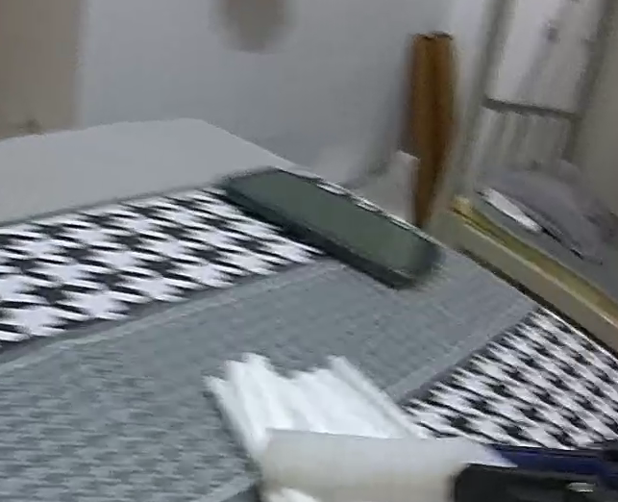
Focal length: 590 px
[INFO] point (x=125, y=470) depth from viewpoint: 0.20 metres.
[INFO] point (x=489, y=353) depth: 0.35 metres.
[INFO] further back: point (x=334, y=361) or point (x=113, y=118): Point (x=113, y=118).
